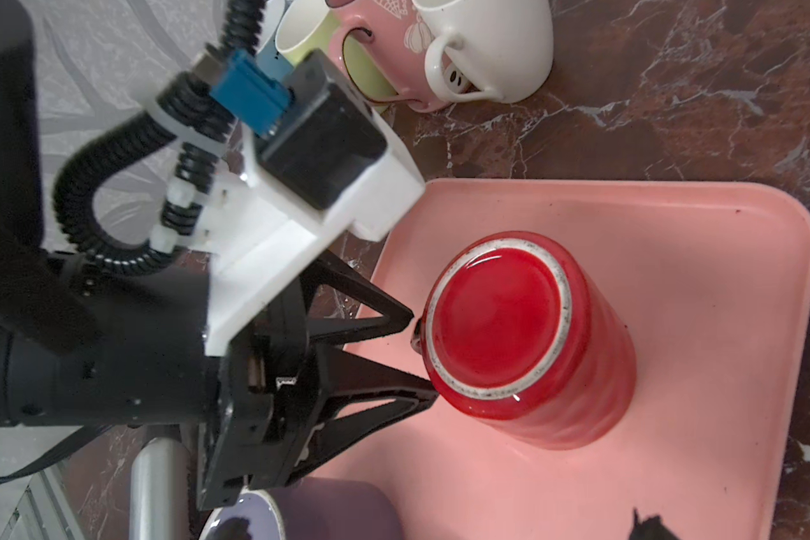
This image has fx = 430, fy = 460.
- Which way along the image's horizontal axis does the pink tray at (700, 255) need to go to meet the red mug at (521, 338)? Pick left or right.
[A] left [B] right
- A
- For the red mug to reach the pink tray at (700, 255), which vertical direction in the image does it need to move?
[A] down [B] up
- B
